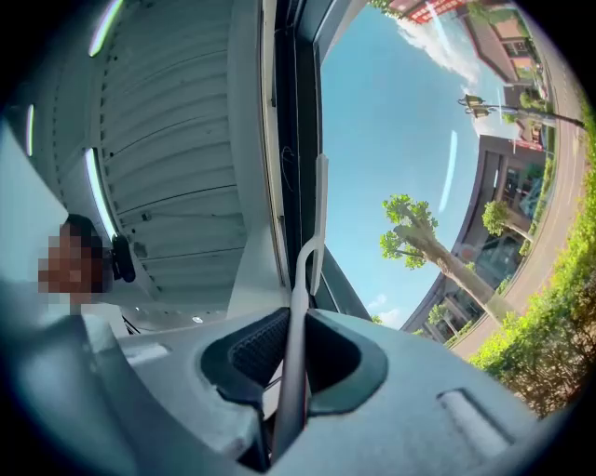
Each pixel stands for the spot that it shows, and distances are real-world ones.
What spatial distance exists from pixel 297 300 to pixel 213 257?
172.7 cm

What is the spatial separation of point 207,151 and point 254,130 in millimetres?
555

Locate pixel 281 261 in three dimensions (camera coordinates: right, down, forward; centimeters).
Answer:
(-5.7, 7.4, 44.3)

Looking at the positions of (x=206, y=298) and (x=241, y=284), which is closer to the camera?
(x=241, y=284)

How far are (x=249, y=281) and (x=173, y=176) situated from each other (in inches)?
53.46

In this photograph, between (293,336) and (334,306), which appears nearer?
(293,336)

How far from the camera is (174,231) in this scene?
1264mm

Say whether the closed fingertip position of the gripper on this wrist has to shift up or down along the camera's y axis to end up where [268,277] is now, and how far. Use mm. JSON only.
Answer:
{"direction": "down", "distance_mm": 109}

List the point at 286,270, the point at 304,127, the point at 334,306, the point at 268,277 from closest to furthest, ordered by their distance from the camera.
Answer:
the point at 304,127 < the point at 334,306 < the point at 286,270 < the point at 268,277

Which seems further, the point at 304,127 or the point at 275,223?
the point at 275,223

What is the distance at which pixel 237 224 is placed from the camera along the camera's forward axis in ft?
4.536

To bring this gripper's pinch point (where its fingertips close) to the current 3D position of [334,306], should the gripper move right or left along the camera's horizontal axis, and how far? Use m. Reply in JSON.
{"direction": "right", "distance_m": 0.103}

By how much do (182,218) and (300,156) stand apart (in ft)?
5.090

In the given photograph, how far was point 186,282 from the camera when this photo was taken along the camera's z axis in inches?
62.52

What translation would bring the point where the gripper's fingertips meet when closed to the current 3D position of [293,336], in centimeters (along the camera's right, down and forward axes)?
(0.3, 1.9, -1.5)

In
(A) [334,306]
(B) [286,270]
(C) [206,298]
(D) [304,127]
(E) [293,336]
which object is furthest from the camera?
(C) [206,298]

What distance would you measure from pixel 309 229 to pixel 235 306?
37.1 cm

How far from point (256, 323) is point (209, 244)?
5.445 feet

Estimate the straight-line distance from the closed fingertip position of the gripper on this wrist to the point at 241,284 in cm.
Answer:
50.1

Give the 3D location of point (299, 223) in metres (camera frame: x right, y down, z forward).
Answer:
(-0.001, -0.040, 0.378)

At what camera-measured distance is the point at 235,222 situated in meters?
1.371

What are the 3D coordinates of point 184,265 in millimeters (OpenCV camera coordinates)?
(-1447, 341, 1477)

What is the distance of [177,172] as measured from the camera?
1.020m

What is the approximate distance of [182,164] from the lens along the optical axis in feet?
3.289

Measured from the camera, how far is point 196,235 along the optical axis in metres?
1.344

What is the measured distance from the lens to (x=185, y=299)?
1.707 meters

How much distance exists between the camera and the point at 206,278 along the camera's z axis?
1.614 m
